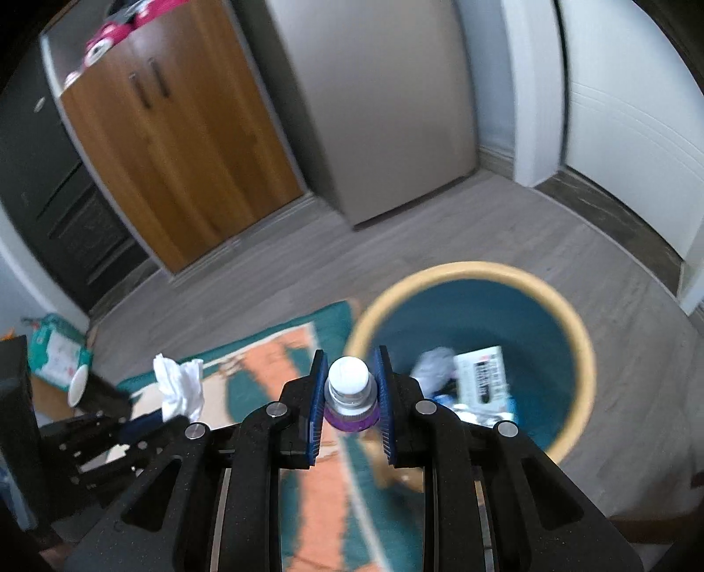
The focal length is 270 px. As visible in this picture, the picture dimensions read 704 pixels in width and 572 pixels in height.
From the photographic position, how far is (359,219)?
0.816m

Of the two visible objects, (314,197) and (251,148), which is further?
(314,197)

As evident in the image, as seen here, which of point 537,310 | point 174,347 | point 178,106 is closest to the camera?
point 537,310

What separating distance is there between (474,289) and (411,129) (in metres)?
0.599

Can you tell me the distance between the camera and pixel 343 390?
8.8cm

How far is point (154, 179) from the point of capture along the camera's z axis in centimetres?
63.1

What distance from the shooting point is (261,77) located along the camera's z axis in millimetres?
618

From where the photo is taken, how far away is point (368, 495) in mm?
200

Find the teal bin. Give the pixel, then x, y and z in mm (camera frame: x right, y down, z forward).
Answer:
[576,351], at (232, 63, 204)

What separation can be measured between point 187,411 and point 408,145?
81.4 cm

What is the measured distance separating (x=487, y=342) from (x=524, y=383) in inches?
3.45

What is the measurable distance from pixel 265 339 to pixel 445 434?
0.326 m

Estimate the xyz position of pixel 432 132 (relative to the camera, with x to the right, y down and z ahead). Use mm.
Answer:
(248, -494, 714)

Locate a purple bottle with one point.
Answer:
(350, 391)

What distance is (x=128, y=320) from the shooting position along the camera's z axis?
948mm

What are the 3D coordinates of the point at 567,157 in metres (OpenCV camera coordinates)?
(0.948, -0.590, 0.802)

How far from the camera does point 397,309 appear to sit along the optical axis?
31.3cm

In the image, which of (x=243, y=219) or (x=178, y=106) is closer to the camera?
(x=178, y=106)

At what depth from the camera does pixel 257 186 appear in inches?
32.74
